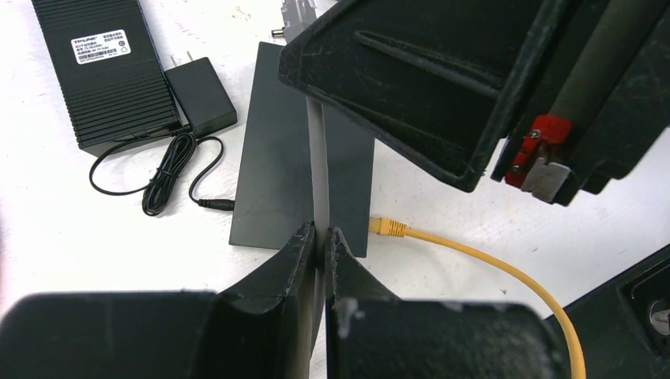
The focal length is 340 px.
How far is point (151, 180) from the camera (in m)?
0.250
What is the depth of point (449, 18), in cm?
8.4
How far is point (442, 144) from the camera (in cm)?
9.0
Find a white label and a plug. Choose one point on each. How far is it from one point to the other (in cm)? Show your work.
White label: pixel (103, 46), depth ≈ 24.5 cm
Plug: pixel (193, 82), depth ≈ 25.2 cm
Gap across the image ≈ 6.8 cm
Depth gap = 25.2 − 24.5 = 0.7 cm
Distance = √(gap across the image² + depth gap²) = √(6.8² + 0.7²) = 6.8 cm
